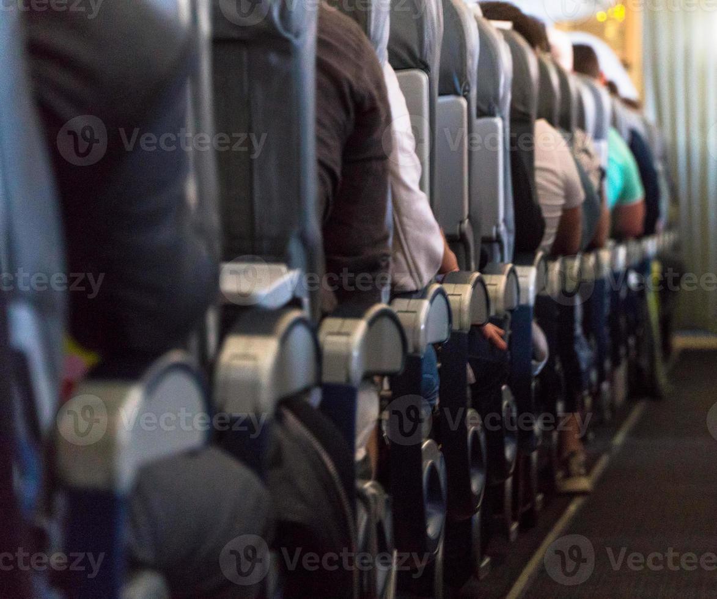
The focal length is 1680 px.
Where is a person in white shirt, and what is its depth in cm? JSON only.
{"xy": [558, 191], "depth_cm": 473.2}
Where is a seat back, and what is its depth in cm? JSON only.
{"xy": [494, 142], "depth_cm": 420.3}
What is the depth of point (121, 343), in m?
2.592
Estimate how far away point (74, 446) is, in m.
2.504
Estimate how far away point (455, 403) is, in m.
3.684
